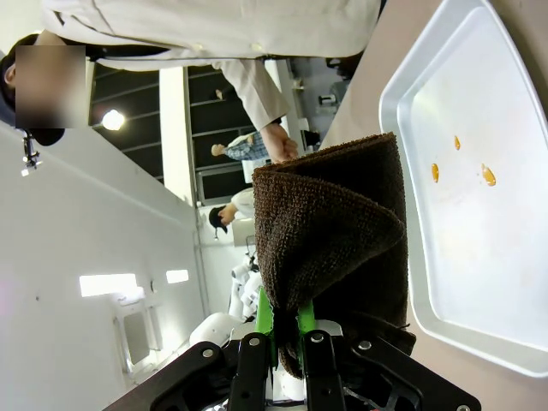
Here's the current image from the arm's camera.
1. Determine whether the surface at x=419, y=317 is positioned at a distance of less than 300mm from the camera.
No
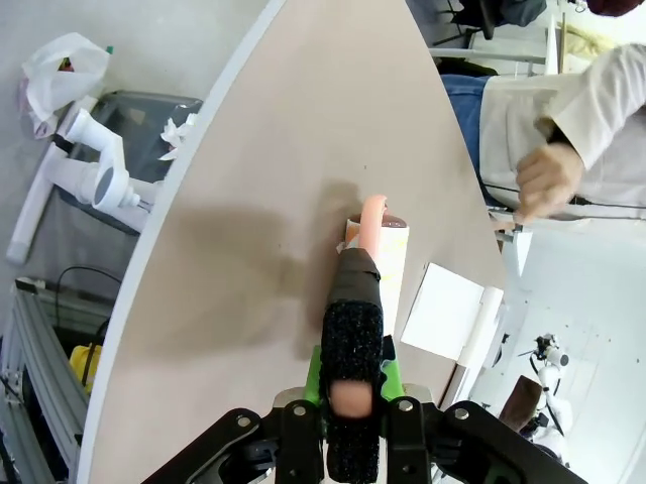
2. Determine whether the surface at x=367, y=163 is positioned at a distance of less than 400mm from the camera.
Yes
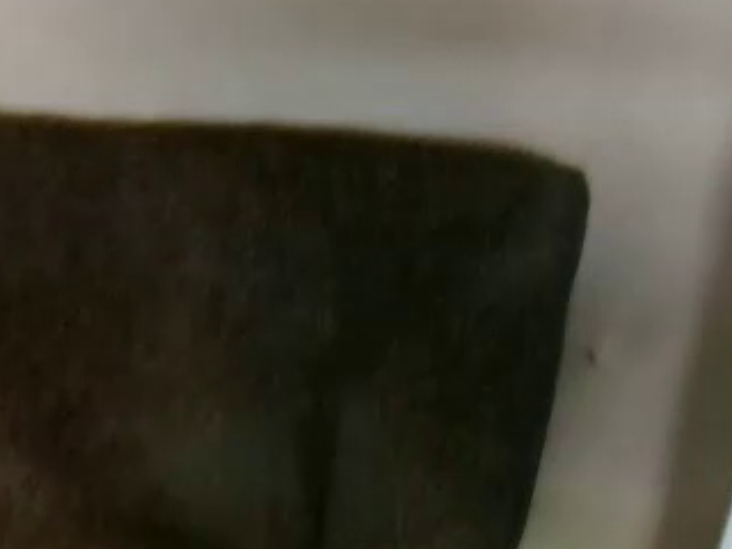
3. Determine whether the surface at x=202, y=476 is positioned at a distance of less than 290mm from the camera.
Yes
